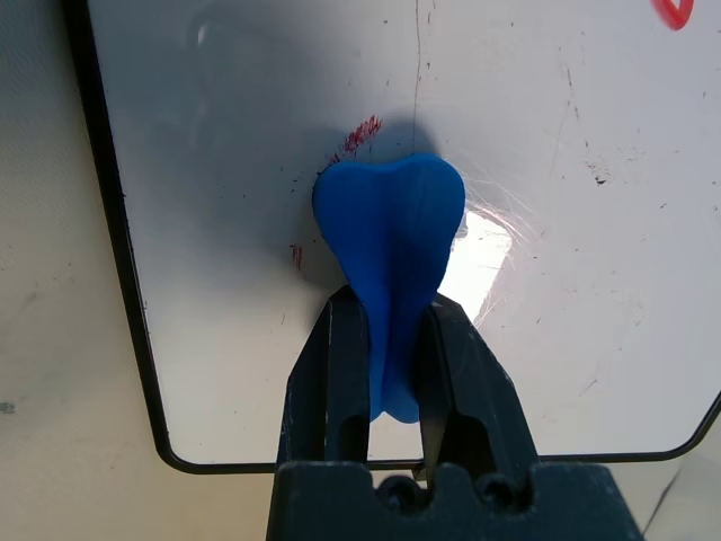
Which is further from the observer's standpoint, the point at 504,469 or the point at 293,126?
the point at 293,126

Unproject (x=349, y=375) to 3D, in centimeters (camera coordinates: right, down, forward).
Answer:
(-0.1, 2.0, 8.6)

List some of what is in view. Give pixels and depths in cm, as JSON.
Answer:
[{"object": "blue eraser", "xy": [391, 242], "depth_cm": 10.4}]

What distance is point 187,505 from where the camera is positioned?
167 mm

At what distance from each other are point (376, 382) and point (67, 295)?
0.087m

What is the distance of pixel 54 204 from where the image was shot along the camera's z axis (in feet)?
0.358

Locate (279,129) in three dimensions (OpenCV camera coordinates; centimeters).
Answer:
(-1.8, -3.5, 11.0)

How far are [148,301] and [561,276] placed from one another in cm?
12.4

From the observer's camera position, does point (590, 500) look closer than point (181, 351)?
Yes

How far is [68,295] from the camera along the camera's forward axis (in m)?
0.119

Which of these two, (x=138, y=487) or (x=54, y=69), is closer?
(x=54, y=69)

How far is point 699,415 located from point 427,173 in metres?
0.162

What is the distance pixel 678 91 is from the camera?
0.115 m

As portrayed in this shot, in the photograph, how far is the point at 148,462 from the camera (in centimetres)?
15.2

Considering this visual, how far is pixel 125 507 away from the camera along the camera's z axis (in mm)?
157

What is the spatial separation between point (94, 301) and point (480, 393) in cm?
10.5

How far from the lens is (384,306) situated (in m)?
0.109

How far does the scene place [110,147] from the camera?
0.107 metres
